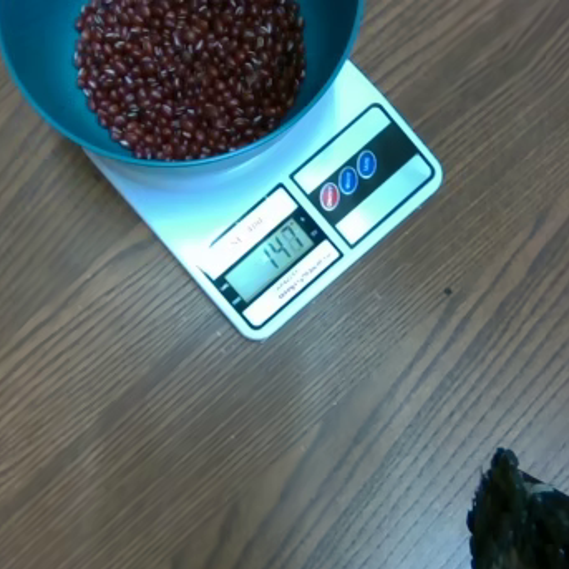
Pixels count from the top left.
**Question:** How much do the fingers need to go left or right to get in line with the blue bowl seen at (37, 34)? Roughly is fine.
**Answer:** left 4 inches

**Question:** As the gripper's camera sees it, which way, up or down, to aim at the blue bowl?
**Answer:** up

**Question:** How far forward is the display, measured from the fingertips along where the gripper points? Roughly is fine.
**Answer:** 9 inches

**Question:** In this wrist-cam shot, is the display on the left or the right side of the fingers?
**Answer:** right

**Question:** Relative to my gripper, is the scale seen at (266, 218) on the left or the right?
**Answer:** right

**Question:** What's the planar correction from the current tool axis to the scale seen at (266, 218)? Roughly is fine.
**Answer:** right 1 inch / down 1 inch

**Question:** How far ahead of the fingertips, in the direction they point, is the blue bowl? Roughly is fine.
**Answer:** 9 inches

